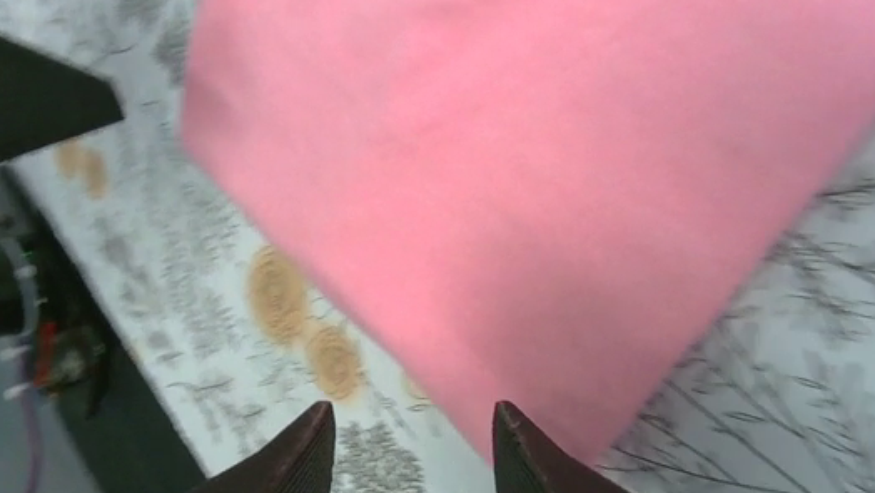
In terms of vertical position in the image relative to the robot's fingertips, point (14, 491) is further down.
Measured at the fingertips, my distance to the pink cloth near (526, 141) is 78 millimeters.
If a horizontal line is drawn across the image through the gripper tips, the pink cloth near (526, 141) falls above it.
